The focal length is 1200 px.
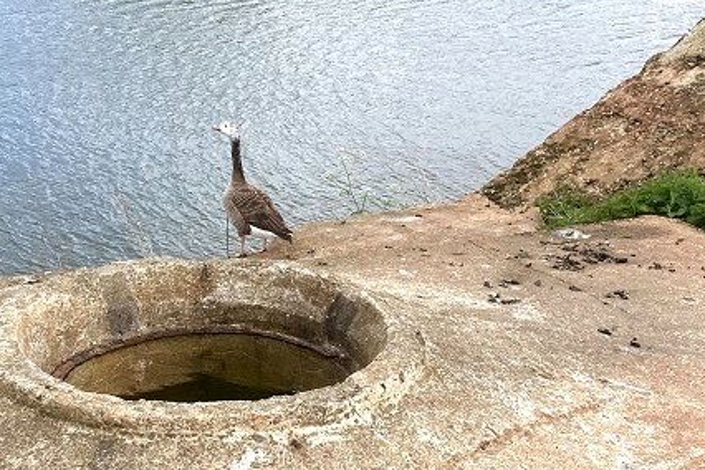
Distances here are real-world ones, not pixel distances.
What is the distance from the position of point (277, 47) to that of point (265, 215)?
27.5 ft

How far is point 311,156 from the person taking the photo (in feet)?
39.1

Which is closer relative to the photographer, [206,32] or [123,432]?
[123,432]

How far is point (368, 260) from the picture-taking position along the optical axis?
6.75 meters

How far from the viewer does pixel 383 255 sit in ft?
22.5

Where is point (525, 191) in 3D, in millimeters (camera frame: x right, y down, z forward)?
(1244, -311, 8813)

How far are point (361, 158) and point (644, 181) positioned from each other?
13.6 ft

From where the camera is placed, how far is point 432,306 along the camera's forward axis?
214 inches

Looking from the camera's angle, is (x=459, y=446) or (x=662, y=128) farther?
(x=662, y=128)

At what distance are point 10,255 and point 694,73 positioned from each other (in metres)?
5.41

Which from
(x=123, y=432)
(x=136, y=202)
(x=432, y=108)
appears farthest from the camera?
(x=432, y=108)

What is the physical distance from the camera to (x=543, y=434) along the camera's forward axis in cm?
439

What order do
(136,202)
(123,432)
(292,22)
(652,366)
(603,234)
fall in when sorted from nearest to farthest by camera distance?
(123,432), (652,366), (603,234), (136,202), (292,22)

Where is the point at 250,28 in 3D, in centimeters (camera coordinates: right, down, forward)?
(-133, -266, 1577)

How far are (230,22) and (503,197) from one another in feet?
26.3

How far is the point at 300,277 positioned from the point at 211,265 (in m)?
0.46

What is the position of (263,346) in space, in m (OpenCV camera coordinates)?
(-0.43, 0.54, 5.74)

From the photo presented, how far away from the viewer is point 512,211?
28.0 feet

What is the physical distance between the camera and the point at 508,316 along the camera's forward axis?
17.9ft

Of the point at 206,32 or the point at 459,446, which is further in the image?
the point at 206,32

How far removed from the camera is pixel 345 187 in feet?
36.6

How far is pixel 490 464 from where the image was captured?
415 cm

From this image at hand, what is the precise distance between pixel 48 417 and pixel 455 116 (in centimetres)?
970
